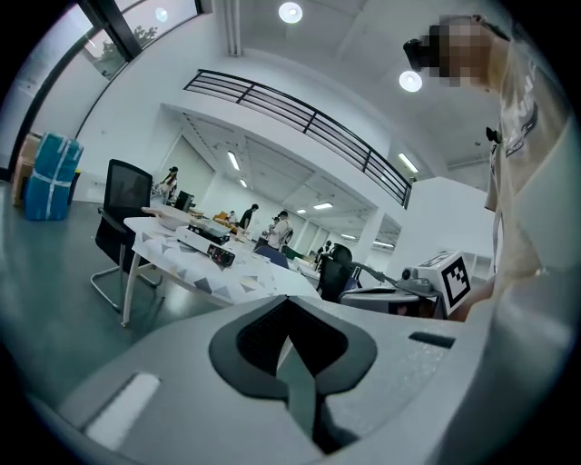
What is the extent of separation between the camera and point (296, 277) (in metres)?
1.02

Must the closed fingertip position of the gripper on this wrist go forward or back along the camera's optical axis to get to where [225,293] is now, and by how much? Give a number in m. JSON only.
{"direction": "forward", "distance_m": 0.376}

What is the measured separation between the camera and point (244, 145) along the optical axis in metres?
2.96

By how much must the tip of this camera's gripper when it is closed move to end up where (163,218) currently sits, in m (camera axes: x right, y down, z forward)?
(-0.660, -0.115, 0.464)

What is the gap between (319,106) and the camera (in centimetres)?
245.7

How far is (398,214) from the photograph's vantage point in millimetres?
2703

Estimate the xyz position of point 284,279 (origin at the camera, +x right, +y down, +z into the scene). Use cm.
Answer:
(-2.5, 31.5, 84.9)

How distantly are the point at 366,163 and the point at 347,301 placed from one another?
336.4cm

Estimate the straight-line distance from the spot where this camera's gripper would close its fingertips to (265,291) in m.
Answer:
0.52

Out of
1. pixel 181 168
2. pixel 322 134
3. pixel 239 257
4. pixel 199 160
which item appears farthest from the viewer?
pixel 199 160

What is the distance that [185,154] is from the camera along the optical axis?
3.29 metres

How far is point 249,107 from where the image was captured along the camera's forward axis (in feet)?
6.89

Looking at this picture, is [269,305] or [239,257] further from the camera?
[239,257]

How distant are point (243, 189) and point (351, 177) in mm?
4650

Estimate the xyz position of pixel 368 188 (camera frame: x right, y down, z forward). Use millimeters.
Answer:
(1612, -846, 2493)

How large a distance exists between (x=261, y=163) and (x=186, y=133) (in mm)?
2346

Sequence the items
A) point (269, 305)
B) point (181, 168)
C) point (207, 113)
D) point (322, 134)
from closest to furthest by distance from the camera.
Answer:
1. point (269, 305)
2. point (207, 113)
3. point (322, 134)
4. point (181, 168)

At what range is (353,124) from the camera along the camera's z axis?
2628mm

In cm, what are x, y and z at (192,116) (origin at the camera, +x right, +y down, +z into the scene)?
(-233.7, -275.7, 234.0)

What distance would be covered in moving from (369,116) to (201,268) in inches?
181.16

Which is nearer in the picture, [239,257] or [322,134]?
[239,257]

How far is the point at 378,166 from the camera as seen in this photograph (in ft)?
8.99

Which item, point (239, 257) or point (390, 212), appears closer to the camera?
point (239, 257)

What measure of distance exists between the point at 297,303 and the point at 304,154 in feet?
8.35

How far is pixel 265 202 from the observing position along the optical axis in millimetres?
5989

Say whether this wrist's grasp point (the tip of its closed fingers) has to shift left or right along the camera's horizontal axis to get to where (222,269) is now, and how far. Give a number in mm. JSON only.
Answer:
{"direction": "left", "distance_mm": 311}

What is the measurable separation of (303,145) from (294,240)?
14.063ft
